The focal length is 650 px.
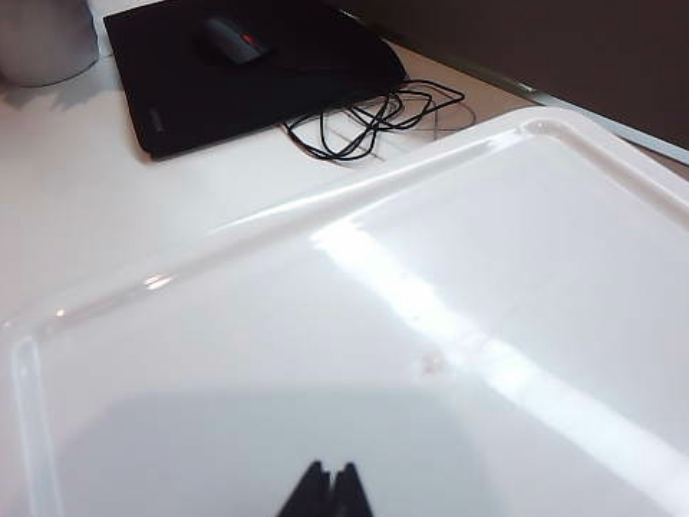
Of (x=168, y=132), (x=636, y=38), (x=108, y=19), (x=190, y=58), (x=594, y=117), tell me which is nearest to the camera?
(x=636, y=38)

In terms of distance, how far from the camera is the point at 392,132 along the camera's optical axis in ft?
2.095

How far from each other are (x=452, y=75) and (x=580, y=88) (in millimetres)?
164

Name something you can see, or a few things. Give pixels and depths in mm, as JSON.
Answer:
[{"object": "plant pot", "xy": [27, 22], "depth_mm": 746}, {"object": "mouse", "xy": [233, 36], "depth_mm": 744}]

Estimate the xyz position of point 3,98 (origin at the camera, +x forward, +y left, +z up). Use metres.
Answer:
(0.805, 0.402, 0.190)

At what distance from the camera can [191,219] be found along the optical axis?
583 millimetres

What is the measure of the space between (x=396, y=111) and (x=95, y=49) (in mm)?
421

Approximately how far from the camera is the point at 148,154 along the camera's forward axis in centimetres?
67.0

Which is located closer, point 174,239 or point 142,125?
point 174,239

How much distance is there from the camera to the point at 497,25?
0.617 meters

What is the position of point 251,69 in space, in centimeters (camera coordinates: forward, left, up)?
(73.3, 10.3, 21.1)

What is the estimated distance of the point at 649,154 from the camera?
1.799ft

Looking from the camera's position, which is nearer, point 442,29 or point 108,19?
point 442,29

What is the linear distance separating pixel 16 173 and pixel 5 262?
0.139m

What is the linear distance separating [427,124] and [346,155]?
90 millimetres

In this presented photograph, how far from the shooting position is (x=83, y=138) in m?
0.710

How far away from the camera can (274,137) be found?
0.662m

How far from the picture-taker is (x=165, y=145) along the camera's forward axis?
65.7 cm
